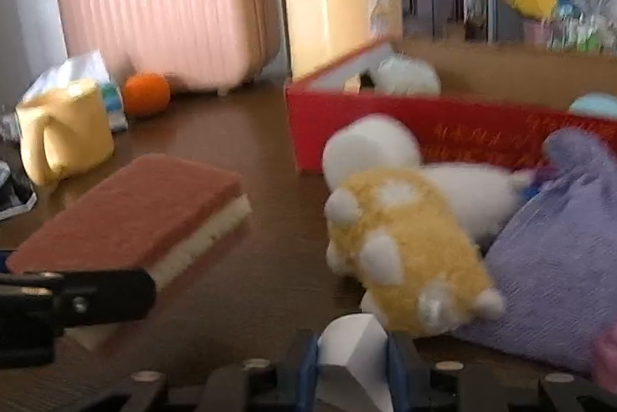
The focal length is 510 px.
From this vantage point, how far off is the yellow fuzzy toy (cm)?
22.2cm
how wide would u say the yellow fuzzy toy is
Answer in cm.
5.1cm
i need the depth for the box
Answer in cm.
32.4cm
